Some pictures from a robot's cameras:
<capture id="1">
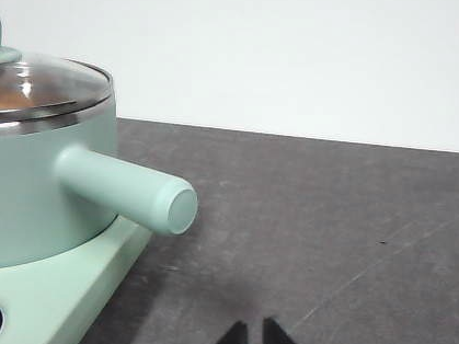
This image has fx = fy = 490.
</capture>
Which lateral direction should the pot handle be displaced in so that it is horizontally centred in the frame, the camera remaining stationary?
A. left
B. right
B

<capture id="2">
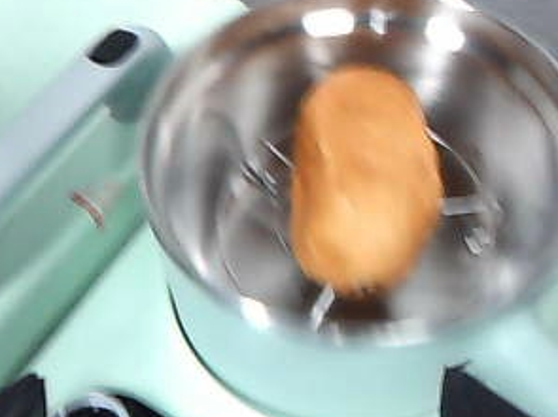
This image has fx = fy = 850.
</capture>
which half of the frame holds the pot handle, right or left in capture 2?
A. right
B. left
A

